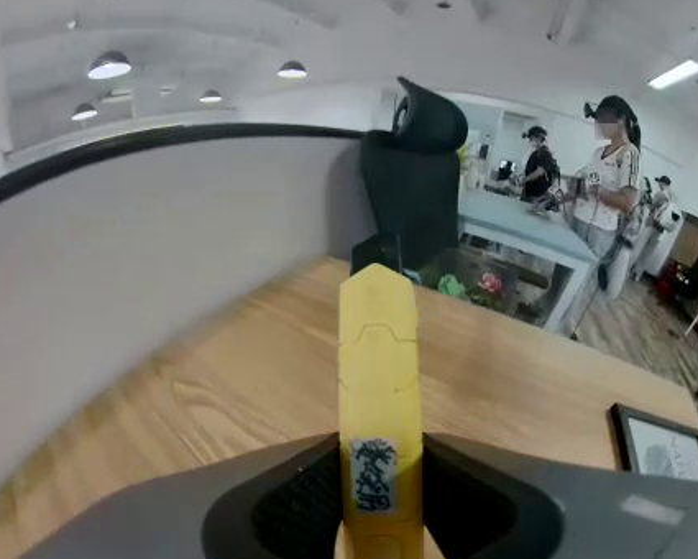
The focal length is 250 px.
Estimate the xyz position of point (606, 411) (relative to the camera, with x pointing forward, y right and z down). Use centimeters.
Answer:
(19.2, 33.6, 16.3)

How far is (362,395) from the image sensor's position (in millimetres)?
85

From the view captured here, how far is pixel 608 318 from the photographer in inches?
65.28

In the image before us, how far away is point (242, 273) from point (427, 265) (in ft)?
1.714

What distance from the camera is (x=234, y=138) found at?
13.31 inches

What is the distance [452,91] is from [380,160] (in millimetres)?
5406

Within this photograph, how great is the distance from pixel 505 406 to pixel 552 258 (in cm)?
87.7

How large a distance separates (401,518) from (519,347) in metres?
0.337

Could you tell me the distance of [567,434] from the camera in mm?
180

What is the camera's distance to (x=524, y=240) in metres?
0.831

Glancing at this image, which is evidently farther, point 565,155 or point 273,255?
point 565,155

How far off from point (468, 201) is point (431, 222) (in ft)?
2.202

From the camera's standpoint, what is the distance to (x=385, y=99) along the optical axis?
5.037 meters

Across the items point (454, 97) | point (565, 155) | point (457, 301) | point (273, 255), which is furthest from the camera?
point (454, 97)

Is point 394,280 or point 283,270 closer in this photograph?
point 394,280

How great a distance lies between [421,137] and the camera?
565 millimetres

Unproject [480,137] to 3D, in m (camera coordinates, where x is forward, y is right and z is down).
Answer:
(4.414, 2.569, -3.015)

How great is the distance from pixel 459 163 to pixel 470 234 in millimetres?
325

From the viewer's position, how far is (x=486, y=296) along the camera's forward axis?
0.692m

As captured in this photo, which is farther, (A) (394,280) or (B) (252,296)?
(B) (252,296)

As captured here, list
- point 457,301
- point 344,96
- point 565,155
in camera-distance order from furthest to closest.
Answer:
point 344,96, point 565,155, point 457,301

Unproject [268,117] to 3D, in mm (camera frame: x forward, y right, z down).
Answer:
(6126, -2189, -4315)

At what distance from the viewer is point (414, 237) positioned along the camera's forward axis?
66.1cm
